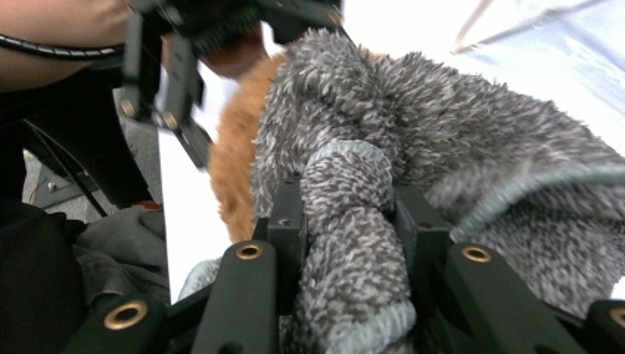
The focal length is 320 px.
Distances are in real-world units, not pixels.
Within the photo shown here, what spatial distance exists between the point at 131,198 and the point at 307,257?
0.54 metres

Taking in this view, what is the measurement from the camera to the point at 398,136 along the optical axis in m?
0.12

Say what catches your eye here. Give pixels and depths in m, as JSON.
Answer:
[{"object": "grey knit sweater", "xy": [354, 221], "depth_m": 0.078}]

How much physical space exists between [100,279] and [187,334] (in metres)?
0.29

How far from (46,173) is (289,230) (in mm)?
1635

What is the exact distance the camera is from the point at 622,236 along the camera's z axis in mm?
93

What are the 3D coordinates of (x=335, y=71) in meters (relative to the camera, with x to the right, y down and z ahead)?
(0.008, -0.034, 0.104)

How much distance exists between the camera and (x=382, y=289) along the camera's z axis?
65 millimetres

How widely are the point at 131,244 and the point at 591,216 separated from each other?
0.38 m

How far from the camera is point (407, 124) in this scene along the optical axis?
118 mm

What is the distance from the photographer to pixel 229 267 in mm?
63

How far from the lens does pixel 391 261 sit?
70 mm

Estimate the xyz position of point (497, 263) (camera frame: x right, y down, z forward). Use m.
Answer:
(0.038, 0.018, 0.065)

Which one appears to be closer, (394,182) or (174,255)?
(394,182)

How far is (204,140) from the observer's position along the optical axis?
0.17m

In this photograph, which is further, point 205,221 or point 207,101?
point 207,101

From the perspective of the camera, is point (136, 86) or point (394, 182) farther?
point (136, 86)

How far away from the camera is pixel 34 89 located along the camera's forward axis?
346 mm
